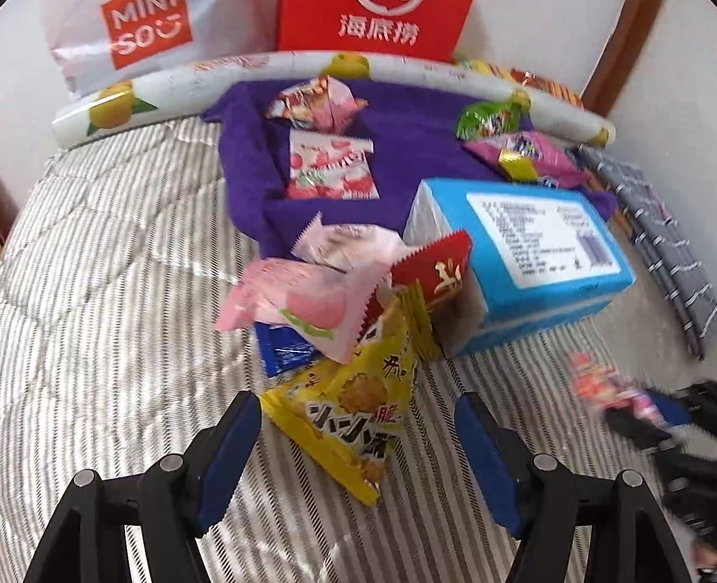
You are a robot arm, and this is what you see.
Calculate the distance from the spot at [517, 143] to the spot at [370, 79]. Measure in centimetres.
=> 16.9
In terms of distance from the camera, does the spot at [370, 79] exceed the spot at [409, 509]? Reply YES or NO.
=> YES
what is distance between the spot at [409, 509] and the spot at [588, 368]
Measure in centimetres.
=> 12.4
